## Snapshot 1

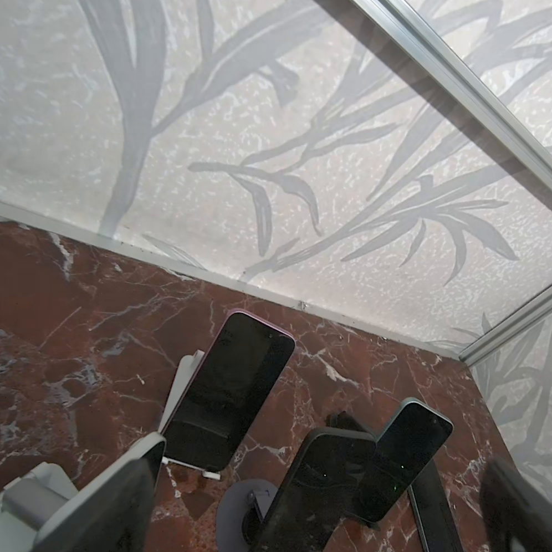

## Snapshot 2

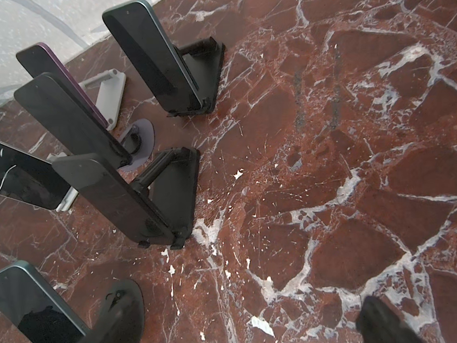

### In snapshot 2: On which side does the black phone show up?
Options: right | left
left

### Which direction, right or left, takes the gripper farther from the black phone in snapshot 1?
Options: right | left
left

